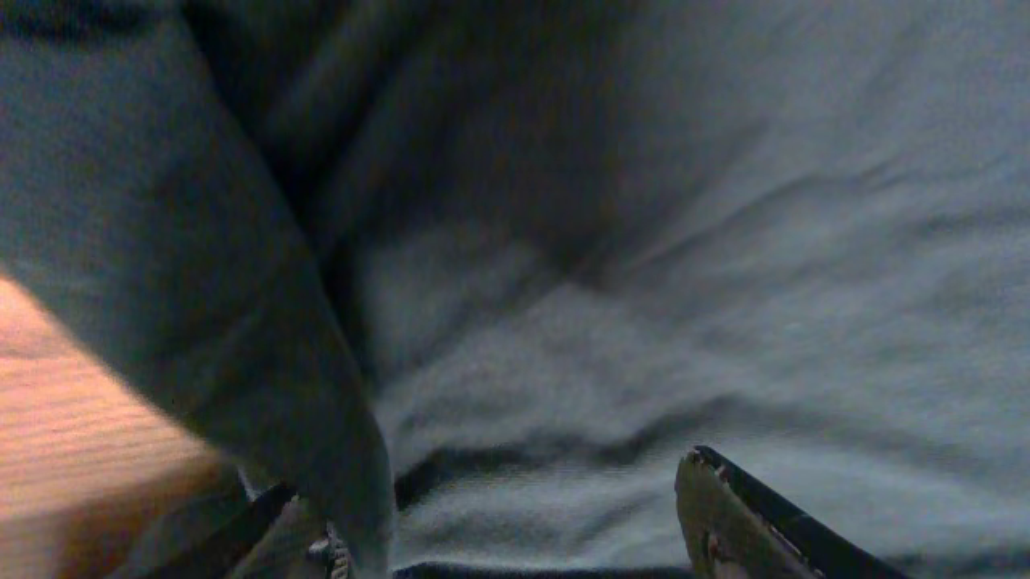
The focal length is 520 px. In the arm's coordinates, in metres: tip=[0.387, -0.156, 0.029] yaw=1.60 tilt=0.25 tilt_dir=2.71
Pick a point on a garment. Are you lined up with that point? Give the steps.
Garment: at (641, 222)
Spot straight below the gripper: (498, 391)
Offset right in the image: about 0.033 m
Offset up in the image: about 0.042 m
Image right, in the arm's axes = (cos(yaw), sin(yaw)) = (cos(1.60), sin(1.60)) = (-0.029, 1.000)
Image up, in the arm's axes = (-sin(yaw), cos(yaw)) = (-1.000, -0.029)
Move = offset right * image right + offset up * image up = 0.033 * (-0.029, 1.000) + 0.042 * (-1.000, -0.029) = (-0.043, 0.032) m
New position = tip + move = (0.387, -0.156) + (-0.043, 0.032) = (0.344, -0.124) m
Length of the move = sqrt((-0.043)^2 + 0.032^2) = 0.054 m
Lined up (within 0.02 m)? 0.054 >= 0.02, so no
